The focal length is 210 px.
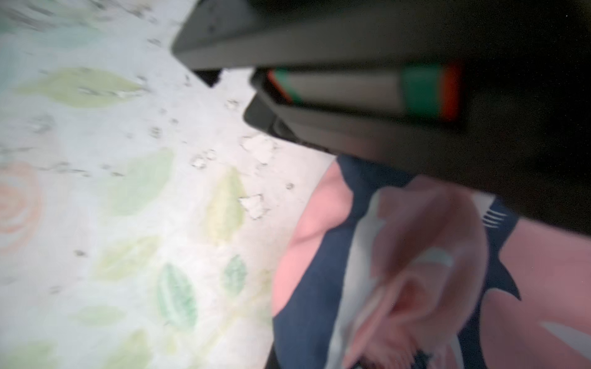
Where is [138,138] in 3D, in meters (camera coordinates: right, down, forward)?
(-0.091, -0.025, 0.123)

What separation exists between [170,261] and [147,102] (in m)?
0.089

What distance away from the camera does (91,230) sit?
113 millimetres

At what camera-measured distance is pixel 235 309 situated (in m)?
0.116

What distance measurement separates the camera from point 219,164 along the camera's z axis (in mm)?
127

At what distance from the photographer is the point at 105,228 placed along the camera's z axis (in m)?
0.114

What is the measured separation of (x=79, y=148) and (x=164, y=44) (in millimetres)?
76

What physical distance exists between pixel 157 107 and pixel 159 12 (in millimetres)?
60

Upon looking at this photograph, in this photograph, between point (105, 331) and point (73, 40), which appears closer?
point (105, 331)

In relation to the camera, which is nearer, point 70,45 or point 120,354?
point 120,354

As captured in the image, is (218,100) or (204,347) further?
(218,100)

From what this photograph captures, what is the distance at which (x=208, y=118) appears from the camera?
130mm

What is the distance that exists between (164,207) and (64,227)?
1.98 inches

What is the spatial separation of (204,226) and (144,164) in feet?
0.159

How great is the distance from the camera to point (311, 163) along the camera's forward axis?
0.440ft

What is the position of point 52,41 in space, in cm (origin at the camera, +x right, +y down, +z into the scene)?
(-14.3, -7.9, 12.6)

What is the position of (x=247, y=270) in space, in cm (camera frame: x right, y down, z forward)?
(-2.8, 4.6, 12.0)

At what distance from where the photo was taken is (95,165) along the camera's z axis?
4.64 inches

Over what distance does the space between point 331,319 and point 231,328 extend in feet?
0.229

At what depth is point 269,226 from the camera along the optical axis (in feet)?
0.410

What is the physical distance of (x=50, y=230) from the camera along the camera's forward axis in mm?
111
